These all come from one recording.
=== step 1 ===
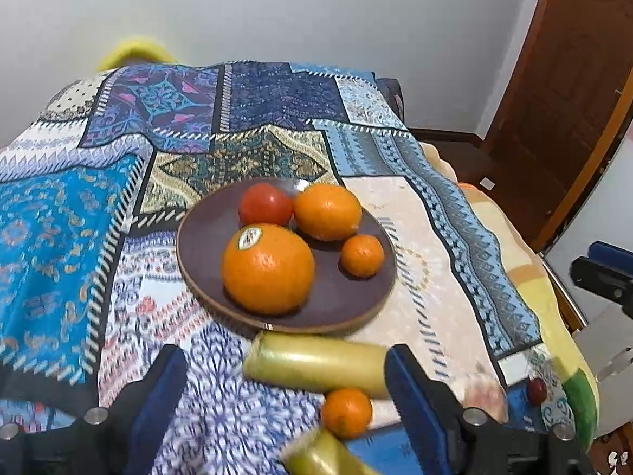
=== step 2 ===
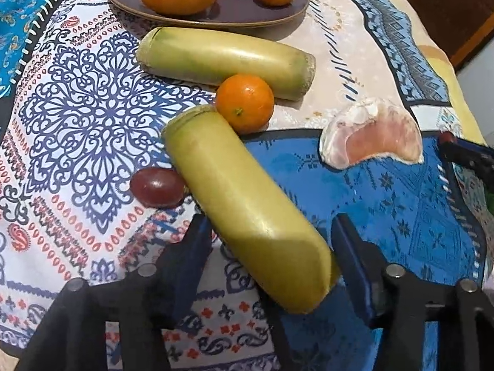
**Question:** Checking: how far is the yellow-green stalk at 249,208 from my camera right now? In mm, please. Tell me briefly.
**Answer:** Looks like 108 millimetres.

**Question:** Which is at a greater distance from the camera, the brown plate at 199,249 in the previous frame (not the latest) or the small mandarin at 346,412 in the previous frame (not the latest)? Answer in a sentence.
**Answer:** The farther one is the brown plate.

